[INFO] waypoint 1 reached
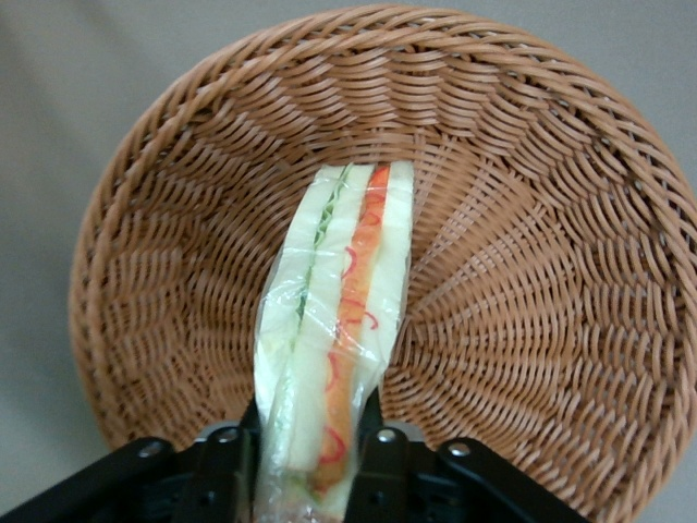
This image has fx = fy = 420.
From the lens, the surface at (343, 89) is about 189 millimeters away.
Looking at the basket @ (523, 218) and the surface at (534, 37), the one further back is the basket @ (523, 218).
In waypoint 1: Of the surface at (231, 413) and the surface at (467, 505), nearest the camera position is the surface at (467, 505).
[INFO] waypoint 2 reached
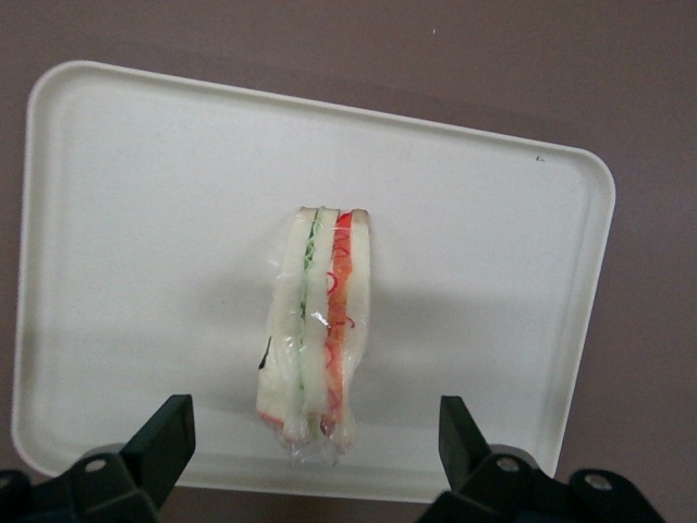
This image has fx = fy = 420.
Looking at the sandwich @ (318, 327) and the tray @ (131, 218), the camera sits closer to the sandwich.
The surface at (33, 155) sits 255 millimeters from the camera.
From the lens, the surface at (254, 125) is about 270 millimeters away.
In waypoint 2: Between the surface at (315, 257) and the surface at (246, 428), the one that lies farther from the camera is the surface at (246, 428).
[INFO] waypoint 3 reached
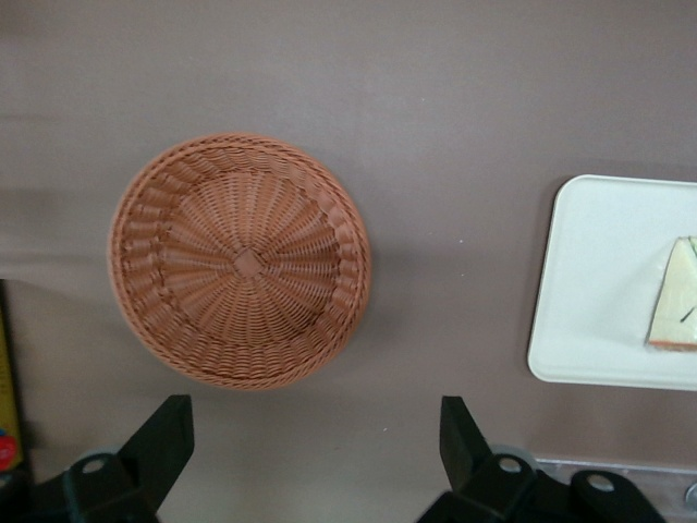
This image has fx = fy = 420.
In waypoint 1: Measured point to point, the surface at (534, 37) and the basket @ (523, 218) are 86 millimeters apart.
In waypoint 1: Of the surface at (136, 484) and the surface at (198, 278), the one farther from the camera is the surface at (198, 278).
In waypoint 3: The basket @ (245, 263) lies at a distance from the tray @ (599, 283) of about 440 millimeters.
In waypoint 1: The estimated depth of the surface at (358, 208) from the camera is 174 millimeters.
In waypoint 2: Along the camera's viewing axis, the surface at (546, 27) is 281 millimeters out.
